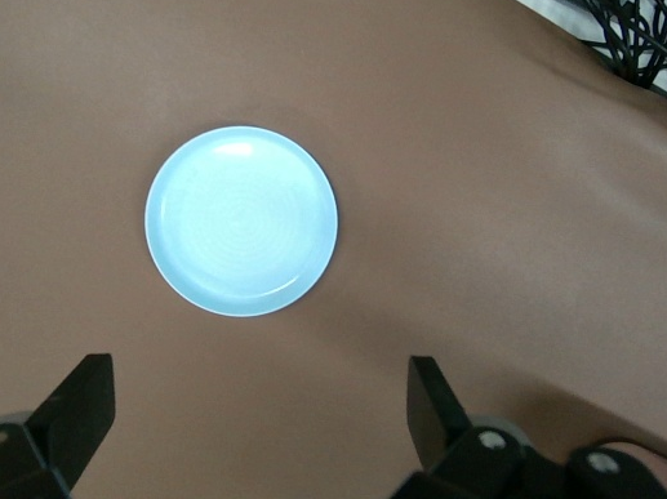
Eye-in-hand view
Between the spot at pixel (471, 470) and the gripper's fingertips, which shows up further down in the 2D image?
the spot at pixel (471, 470)
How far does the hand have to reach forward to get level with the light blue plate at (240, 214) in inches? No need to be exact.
approx. 13 inches
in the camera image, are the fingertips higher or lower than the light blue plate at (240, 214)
lower
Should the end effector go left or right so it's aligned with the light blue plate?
left
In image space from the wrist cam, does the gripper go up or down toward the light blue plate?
up
